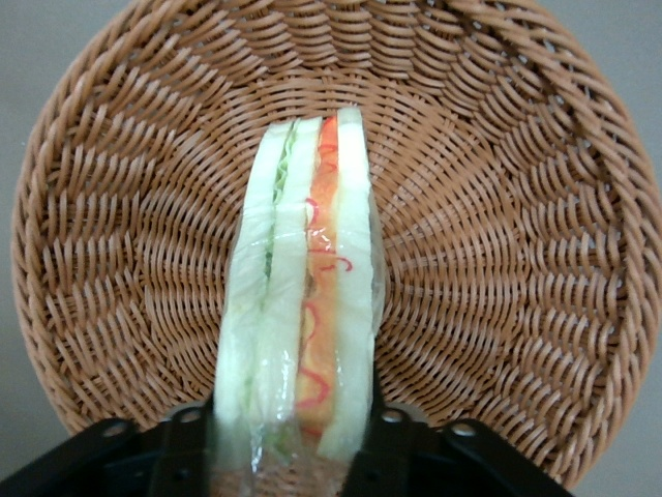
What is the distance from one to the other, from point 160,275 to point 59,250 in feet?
0.165

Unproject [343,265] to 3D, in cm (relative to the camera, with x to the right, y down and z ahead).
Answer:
(0.3, 0.4, 13.7)

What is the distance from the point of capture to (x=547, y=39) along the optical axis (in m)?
0.155

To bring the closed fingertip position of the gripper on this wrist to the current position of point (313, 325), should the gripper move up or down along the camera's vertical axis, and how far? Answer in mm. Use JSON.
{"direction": "up", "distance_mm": 30}

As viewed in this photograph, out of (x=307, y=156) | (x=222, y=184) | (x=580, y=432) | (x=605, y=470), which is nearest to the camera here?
(x=307, y=156)

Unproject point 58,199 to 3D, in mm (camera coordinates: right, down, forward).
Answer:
(-133, -26, 193)

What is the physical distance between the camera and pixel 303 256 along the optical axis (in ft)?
0.451

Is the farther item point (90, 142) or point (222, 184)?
point (222, 184)

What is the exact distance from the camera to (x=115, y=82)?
0.583ft

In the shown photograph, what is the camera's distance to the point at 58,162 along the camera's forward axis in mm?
185

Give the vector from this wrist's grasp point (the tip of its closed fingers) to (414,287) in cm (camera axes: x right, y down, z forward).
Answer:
(5.6, -3.4, 5.6)

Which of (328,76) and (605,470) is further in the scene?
(605,470)

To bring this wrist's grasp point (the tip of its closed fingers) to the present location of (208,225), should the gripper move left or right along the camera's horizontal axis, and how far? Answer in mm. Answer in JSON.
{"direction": "left", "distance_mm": 58}

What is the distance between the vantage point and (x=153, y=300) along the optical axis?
0.765 feet

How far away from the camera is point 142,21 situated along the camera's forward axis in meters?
0.166

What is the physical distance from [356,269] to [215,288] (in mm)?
121

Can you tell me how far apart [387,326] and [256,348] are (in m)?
0.113

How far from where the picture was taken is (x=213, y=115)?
0.694ft

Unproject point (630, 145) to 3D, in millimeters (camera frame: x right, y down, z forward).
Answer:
(117, -43, 158)

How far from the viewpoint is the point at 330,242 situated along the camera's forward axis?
0.139 m

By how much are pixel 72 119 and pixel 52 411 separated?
19.6 cm

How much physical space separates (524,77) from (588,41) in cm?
7.2

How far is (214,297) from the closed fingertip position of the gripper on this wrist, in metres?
0.091

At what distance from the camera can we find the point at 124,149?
20.1cm

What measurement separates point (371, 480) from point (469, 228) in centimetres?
15.5

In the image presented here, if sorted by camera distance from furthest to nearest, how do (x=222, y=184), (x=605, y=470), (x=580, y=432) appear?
1. (x=605, y=470)
2. (x=222, y=184)
3. (x=580, y=432)
